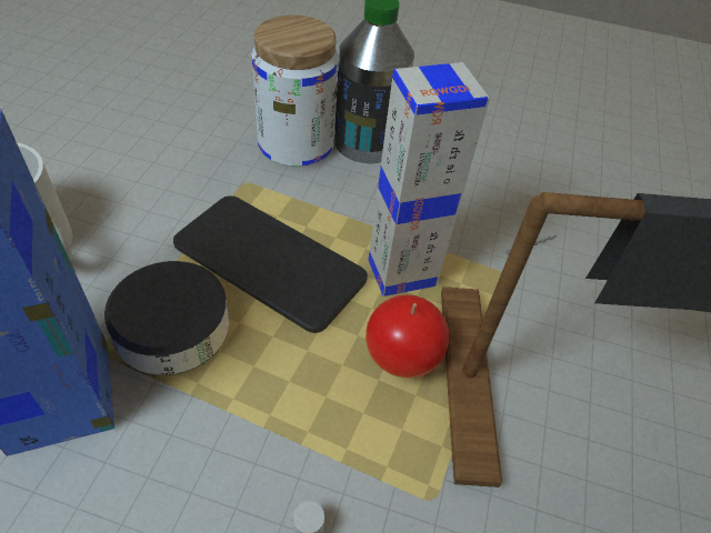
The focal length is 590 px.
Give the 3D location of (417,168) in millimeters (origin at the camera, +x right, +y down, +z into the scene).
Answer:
(40, -64, 384)

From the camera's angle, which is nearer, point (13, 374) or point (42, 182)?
point (13, 374)

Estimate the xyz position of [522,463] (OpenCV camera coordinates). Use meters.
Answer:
(0.114, 0.134, 0.401)

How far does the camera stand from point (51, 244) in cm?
32.5

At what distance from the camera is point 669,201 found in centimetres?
29.9

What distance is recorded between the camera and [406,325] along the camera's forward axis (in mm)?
401

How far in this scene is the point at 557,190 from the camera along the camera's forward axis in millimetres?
589

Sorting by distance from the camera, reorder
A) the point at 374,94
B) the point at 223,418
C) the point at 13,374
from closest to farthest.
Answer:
the point at 13,374, the point at 223,418, the point at 374,94

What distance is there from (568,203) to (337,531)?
0.781 ft

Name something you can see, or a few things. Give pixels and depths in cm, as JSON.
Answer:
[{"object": "cap", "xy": [308, 518], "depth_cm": 34.7}, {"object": "jar", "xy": [294, 89], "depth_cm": 51.1}, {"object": "box", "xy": [423, 172], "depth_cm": 38.9}, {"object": "can", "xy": [168, 318], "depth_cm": 41.5}]

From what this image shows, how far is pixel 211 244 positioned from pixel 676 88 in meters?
0.607

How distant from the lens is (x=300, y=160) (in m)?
0.572

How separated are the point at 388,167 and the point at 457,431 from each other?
0.188m

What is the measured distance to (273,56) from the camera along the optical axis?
1.623 ft

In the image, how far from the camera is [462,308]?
468 mm

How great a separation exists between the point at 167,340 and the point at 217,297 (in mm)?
48

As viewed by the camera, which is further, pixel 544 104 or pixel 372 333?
pixel 544 104

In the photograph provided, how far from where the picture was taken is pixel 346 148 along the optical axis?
591 mm
